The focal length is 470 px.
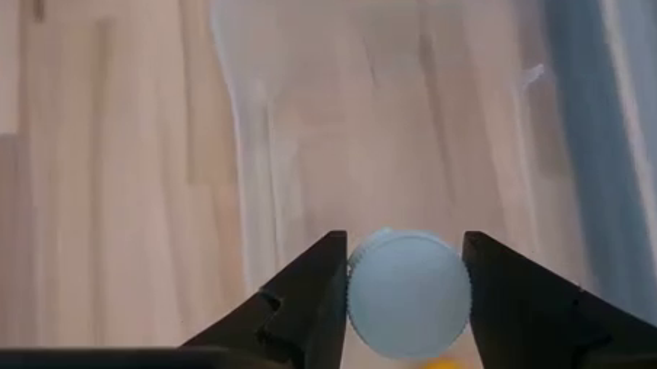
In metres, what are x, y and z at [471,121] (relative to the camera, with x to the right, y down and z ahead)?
(0.068, -0.030, 0.218)

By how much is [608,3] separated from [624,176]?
8.4cm

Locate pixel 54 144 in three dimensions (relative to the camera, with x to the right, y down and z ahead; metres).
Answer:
(-0.120, -0.018, 0.216)

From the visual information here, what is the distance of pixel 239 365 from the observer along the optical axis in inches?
1.53

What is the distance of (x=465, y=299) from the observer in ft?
0.313

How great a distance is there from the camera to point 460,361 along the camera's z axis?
8.04 inches

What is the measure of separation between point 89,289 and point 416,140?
0.156m

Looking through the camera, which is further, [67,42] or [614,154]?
[67,42]

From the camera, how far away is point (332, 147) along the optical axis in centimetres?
21.6

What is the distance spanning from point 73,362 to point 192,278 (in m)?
0.180

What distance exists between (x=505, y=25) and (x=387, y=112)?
0.074m

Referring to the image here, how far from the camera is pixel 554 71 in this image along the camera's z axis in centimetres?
21.8

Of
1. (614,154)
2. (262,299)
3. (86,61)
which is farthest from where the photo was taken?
(86,61)

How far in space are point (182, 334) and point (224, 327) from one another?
0.513ft

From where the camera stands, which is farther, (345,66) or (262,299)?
(345,66)

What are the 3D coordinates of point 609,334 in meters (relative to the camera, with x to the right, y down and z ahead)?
(0.037, 0.020, 0.059)

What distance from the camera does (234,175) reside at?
0.705 feet

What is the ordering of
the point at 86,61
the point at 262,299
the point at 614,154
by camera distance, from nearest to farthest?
1. the point at 262,299
2. the point at 614,154
3. the point at 86,61

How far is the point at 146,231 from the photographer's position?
212mm

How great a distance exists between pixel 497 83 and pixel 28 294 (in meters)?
0.227

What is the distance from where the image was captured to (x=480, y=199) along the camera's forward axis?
21.4 cm

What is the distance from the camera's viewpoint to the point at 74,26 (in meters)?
0.222
